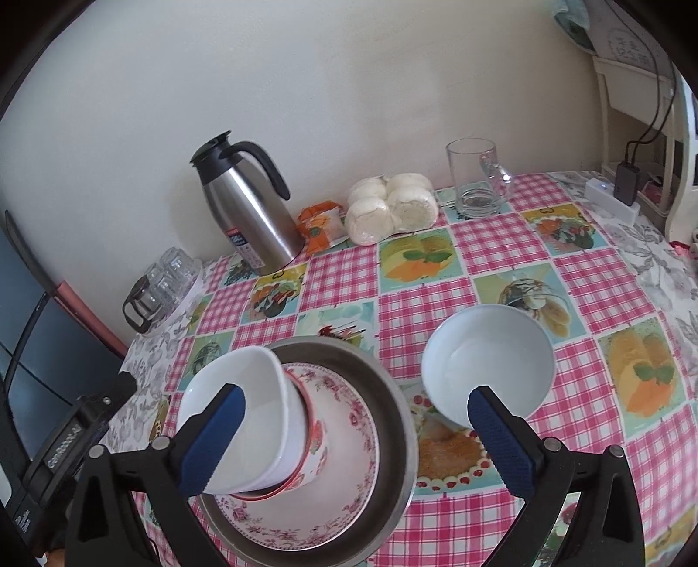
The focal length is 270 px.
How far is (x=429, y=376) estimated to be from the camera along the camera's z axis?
21.0 cm

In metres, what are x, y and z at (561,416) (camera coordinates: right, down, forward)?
(0.190, 0.100, 0.175)

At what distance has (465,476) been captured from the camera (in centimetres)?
18.2

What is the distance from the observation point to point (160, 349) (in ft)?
1.64

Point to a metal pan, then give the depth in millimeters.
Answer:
[393,419], 191 millimeters

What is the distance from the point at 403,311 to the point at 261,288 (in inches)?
11.05

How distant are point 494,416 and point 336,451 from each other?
0.17m

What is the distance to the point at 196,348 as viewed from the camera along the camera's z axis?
17.28 inches

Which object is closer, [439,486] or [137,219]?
[439,486]

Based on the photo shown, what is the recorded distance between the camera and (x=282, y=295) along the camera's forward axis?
0.44m

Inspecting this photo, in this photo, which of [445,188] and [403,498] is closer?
[403,498]

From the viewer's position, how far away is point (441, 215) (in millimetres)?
423

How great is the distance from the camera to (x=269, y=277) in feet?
1.63

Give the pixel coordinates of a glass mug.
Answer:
(476, 179)

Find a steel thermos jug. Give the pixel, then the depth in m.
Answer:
[249,210], 0.411 m

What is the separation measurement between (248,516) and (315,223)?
44.8cm

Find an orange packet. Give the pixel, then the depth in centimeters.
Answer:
(321, 227), 44.9 centimeters

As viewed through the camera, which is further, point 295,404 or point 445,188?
point 445,188

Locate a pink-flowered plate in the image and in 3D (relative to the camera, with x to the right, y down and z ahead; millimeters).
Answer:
(349,471), at (-4, 138, 196)

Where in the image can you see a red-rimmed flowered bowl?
(316, 436)

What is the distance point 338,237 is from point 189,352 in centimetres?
35.7

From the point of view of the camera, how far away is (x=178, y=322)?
53.4 centimetres

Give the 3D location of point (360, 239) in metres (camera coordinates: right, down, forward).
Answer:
(0.011, -0.109, 0.421)
